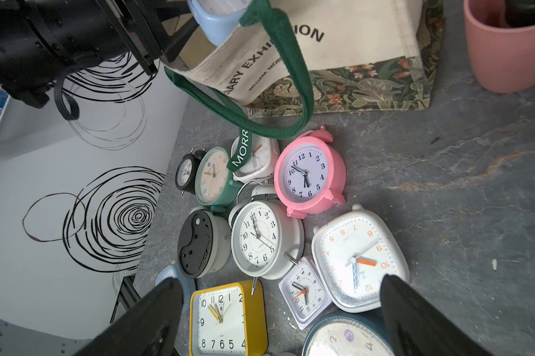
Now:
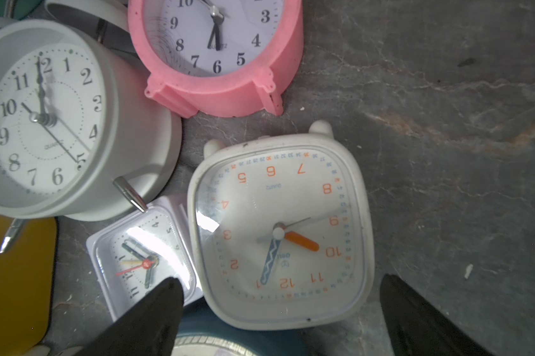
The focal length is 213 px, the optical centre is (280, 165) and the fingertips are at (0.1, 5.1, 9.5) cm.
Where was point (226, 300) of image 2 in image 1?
[341, 300]
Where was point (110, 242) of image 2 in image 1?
[286, 285]
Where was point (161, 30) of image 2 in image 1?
[285, 187]
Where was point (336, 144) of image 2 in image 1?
[366, 211]
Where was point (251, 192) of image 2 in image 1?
[337, 244]
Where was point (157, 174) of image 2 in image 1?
[298, 248]
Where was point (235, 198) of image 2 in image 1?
[331, 249]
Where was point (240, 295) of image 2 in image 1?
[348, 298]
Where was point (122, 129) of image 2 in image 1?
[283, 231]
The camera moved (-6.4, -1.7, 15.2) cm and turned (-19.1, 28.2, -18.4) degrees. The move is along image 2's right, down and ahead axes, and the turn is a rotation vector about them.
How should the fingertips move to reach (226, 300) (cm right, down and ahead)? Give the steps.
Same point in image 1: (341, 300)
Lens distortion: small, but non-square pixels can throw off triangulation
Depth ≈ 11.4 cm
Right of the camera ≈ -2.9 cm
Down from the camera ≈ 6.7 cm
From the fingertips = (right, down, depth) - fingertips = (-2.9, 6.7, 11.4) - (0.1, 5.1, 9.5) = (-3.0, 1.6, 1.9) cm
Between the fingers? no
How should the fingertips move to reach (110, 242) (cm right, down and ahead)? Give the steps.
Same point in image 1: (286, 285)
Lens distortion: small, but non-square pixels can throw off triangulation
Depth ≈ 13.0 cm
Right of the camera ≈ -10.4 cm
Down from the camera ≈ 4.4 cm
From the fingertips = (right, down, depth) - fingertips = (-10.4, 4.4, 13.0) - (0.1, 5.1, 9.5) = (-10.5, -0.7, 3.5) cm
Between the fingers? no
